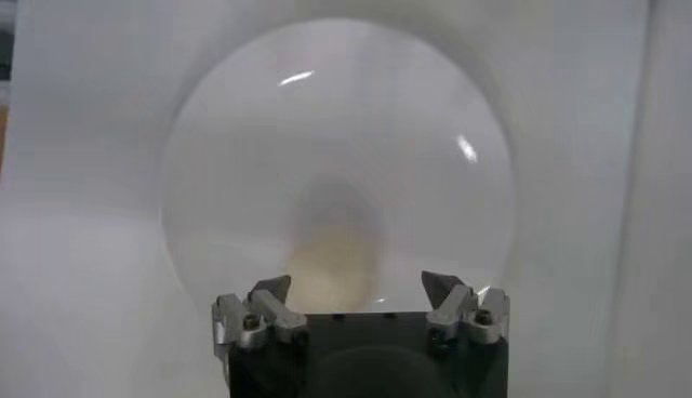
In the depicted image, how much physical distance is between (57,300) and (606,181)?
534 millimetres

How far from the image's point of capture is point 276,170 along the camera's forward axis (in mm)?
325

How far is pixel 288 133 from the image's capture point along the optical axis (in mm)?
324

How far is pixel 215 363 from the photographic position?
1.067ft

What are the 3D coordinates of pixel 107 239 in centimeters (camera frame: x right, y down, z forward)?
(-21.5, 3.0, 31.5)

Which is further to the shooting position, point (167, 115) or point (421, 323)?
point (167, 115)

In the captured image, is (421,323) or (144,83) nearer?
(421,323)

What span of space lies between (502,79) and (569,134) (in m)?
0.089

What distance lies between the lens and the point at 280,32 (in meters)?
0.302

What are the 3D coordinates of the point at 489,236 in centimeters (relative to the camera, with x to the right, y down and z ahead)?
(13.5, 2.9, 34.1)

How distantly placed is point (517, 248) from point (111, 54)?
16.50 inches

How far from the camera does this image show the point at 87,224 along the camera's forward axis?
1.027 ft

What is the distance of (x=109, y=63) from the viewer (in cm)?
31.3

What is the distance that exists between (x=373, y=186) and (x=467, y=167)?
0.303 ft

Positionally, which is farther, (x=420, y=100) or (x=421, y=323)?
(x=420, y=100)

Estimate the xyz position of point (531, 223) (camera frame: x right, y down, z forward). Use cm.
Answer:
(18.3, 1.8, 35.4)

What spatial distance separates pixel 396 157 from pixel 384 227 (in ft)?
0.220

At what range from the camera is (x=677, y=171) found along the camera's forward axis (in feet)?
1.205

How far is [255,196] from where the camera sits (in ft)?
1.060

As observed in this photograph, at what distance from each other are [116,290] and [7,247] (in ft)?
0.321

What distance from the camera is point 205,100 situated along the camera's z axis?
0.300 meters

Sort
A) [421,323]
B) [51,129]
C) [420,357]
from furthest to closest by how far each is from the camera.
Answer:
[51,129]
[421,323]
[420,357]

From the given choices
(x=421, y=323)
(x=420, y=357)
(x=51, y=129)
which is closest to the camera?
(x=420, y=357)
